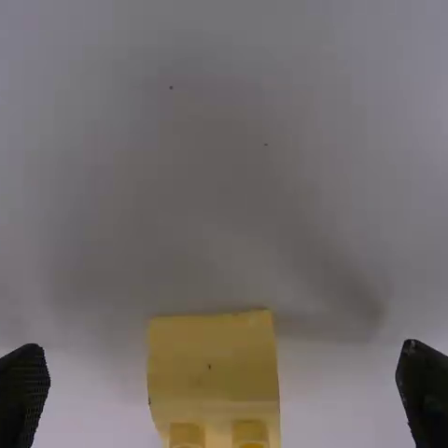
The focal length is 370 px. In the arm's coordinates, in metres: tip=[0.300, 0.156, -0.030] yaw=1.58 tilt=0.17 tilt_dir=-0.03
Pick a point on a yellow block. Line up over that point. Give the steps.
Yellow block: at (212, 368)
Spot straight below the gripper: (221, 362)
Offset right in the image ≈ -0.002 m
Offset up in the image ≈ 0.005 m
Image right, in the arm's axes = (cos(yaw), sin(yaw)) = (cos(1.58), sin(1.58)) = (-0.009, 1.000)
Image up, in the arm's axes = (-sin(yaw), cos(yaw)) = (-1.000, -0.009)
Move = offset right × image right + offset up × image up = -0.002 × (-0.009, 1.000) + 0.005 × (-1.000, -0.009) = (-0.005, -0.002) m
Goal = tip + move = (0.300, 0.156) + (-0.005, -0.002) = (0.295, 0.154) m
Distance to move = √((-0.005)² + (-0.002)²) = 0.005 m
Lined up to begin with (within 0.02 m)? 0.005 < 0.02, so yes
